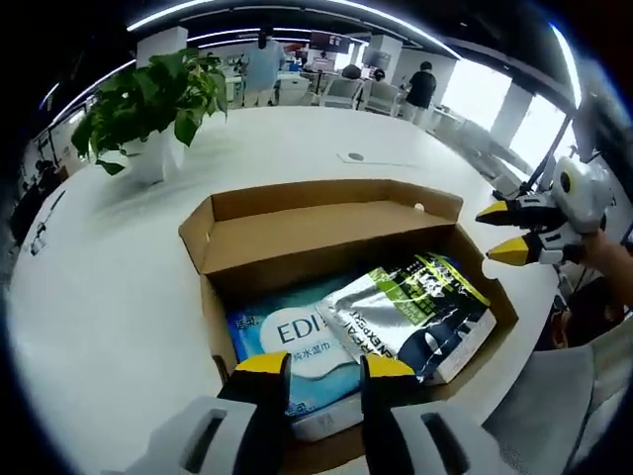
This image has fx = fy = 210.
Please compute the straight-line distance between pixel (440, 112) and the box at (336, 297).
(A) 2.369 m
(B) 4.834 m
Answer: B
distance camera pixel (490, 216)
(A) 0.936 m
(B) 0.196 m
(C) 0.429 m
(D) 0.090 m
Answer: B
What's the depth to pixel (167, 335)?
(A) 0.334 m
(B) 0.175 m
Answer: B
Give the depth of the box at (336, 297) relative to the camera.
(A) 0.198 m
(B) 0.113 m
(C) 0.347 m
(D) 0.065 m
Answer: A
